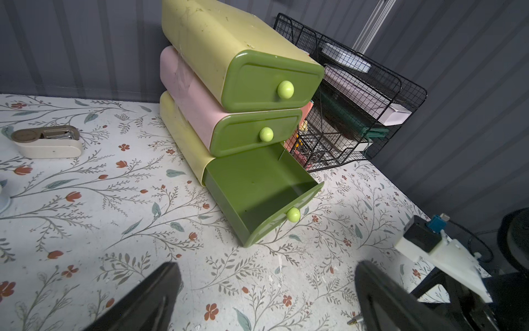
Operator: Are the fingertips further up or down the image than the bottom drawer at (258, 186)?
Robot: down
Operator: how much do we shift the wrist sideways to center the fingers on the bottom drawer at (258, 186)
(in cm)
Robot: left: 1.3
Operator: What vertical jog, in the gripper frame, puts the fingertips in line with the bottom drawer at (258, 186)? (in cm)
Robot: down: 11.8
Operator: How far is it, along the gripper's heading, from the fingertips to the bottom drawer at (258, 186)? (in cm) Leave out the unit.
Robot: 25.4
